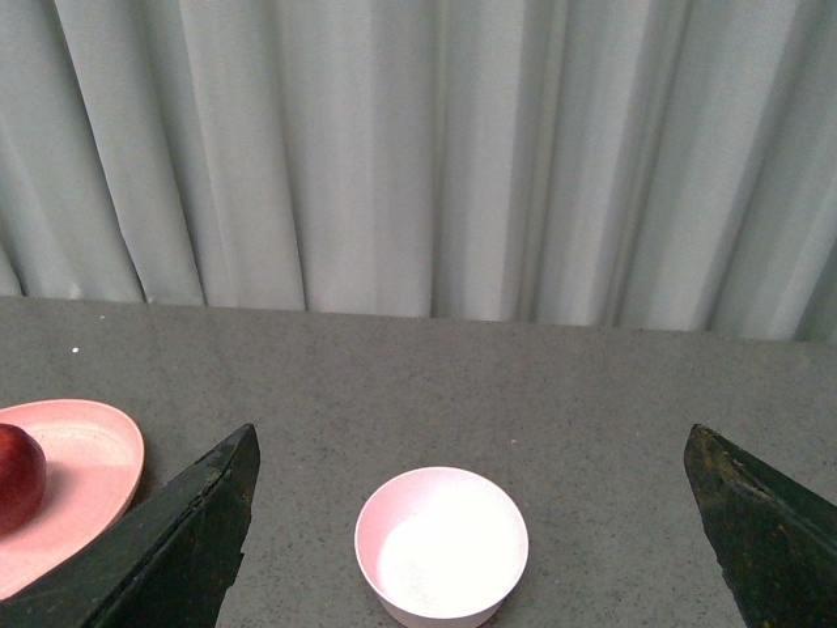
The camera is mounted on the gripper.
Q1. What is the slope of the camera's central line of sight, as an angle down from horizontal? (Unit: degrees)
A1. 30

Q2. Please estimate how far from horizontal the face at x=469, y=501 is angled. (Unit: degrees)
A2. 68

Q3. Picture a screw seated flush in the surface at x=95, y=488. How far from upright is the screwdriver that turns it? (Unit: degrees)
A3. 1

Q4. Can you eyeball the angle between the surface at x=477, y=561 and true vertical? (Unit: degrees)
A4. 81

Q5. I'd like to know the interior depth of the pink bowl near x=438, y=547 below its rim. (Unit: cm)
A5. 4.3

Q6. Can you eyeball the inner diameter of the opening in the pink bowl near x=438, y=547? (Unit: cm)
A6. 11.4

